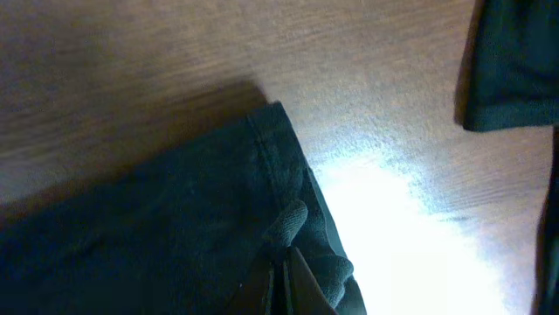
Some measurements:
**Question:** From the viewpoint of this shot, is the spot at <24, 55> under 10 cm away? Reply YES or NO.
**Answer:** NO.

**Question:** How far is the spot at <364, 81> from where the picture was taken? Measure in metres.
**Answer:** ~0.214 m.

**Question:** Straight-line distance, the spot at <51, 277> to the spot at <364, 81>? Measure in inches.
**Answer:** ~10.6 in.

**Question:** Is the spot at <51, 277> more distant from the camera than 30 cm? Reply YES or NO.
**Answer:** NO.

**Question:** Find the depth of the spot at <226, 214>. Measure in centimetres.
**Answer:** ~20.7 cm.

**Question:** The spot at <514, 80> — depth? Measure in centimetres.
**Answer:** ~23.3 cm.

